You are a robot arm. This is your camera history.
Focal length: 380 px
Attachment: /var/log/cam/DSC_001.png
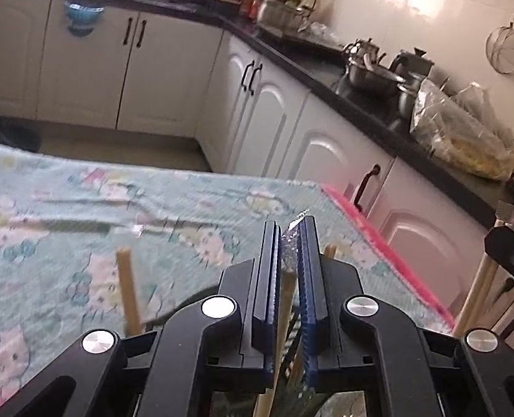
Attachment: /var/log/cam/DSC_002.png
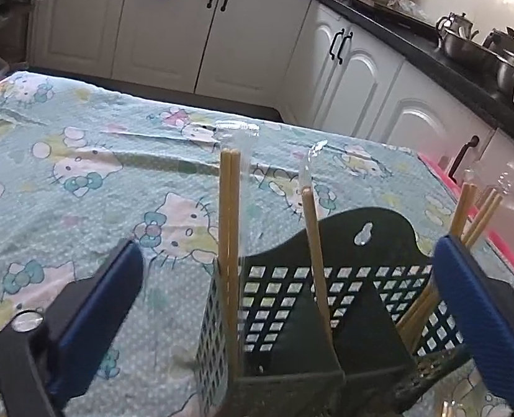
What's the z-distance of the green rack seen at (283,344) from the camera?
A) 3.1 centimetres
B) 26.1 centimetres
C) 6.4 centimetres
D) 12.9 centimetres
B

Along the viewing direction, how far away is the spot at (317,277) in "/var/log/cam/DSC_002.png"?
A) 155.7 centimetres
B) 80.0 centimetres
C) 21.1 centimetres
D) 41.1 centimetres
C

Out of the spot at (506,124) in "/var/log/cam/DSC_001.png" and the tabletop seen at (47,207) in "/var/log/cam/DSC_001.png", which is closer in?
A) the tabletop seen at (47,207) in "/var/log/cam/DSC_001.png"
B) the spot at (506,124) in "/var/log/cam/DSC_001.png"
A

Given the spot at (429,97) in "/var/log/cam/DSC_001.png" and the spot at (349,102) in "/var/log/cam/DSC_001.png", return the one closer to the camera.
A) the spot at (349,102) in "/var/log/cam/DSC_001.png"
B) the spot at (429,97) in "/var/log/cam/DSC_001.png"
B

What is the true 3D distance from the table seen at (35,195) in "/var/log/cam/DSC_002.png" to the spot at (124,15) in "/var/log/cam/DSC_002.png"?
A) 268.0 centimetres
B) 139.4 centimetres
B

